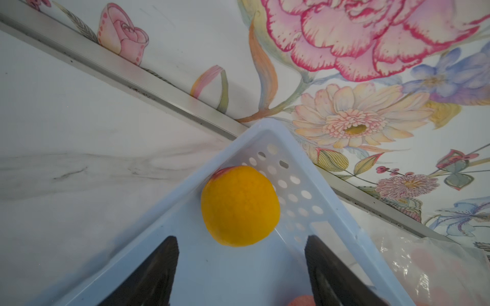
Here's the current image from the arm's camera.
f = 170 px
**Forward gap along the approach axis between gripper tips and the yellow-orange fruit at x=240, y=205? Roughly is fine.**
The yellow-orange fruit at x=240, y=205: 3 cm.

